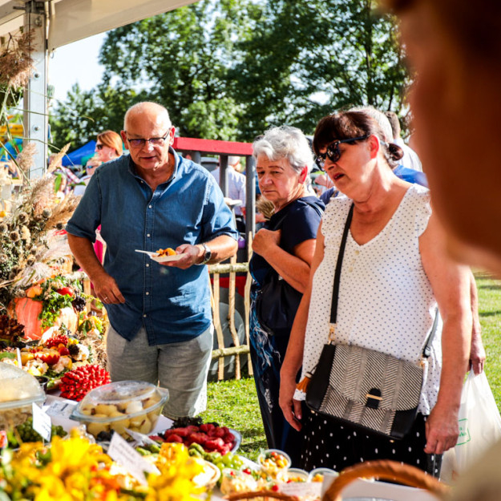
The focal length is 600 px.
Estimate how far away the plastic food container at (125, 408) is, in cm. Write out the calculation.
Opposite edges: (73, 410), (164, 406)
Physical size ≈ 26.0 cm
Apparent size = √((164 - 73)² + (410 - 406)²) = 91 px
Depth = focal length × physical size / apparent size = 600 × 26.0 / 91 = 171.4 cm
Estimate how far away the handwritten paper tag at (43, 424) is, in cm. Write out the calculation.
Opposite edges: (33, 403), (49, 441)
Physical size ≈ 10.9 cm
Apparent size = √((49 - 33)² + (441 - 403)²) = 41 px
Depth = focal length × physical size / apparent size = 600 × 10.9 / 41 = 159.5 cm
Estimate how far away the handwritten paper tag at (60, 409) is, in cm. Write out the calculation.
Opposite edges: (46, 412), (78, 403)
Physical size ≈ 10.4 cm
Apparent size = √((78 - 46)² + (412 - 403)²) = 33 px
Depth = focal length × physical size / apparent size = 600 × 10.4 / 33 = 189.1 cm
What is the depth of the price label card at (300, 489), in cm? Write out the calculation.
Opposite edges: (278, 490), (321, 490)
Physical size ≈ 10.6 cm
Apparent size = 321 - 278 = 43 px
Depth = focal length × physical size / apparent size = 600 × 10.6 / 43 = 147.9 cm
